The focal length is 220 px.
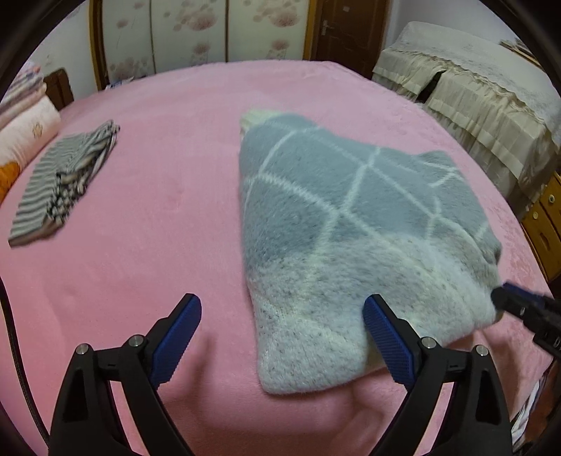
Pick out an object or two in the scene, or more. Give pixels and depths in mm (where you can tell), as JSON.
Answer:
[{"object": "striped garment", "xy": [63, 179]}, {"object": "grey knit sweater", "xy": [337, 225], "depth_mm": 128}, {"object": "pink bed", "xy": [140, 175], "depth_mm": 247}]

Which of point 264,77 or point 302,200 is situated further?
point 264,77

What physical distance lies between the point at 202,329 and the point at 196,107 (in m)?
0.469

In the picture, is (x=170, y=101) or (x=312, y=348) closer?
(x=312, y=348)

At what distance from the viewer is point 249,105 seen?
0.403 m

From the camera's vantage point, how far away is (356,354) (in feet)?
0.323

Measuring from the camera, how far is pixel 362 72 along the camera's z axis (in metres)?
2.015

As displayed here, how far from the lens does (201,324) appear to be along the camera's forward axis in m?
0.144

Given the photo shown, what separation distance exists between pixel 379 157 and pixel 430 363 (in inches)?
6.63

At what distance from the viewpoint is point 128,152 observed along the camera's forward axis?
0.960 feet

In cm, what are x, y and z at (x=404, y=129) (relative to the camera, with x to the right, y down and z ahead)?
(27.8, -24.1, 37.7)

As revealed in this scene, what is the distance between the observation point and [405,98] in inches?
40.06

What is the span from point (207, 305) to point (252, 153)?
0.435ft

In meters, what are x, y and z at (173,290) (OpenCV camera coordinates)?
(-0.087, 0.042, 0.158)

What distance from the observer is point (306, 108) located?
396 millimetres

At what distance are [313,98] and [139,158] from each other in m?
0.418

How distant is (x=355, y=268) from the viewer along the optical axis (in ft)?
0.383

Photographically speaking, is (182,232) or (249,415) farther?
(182,232)
